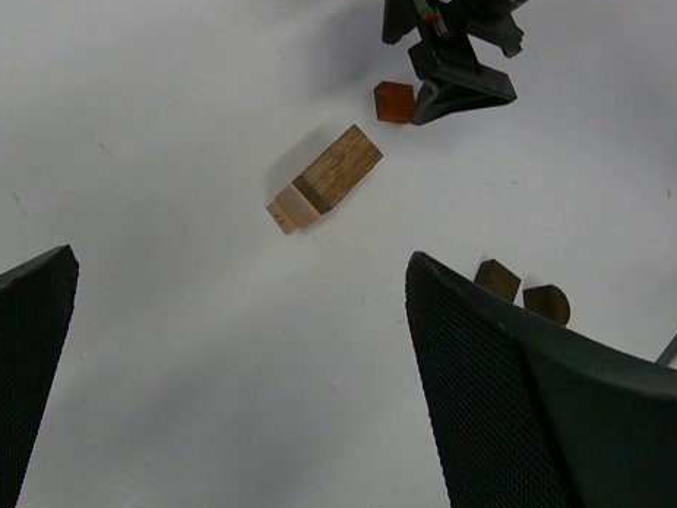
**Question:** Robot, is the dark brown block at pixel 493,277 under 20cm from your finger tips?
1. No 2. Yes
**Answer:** 1

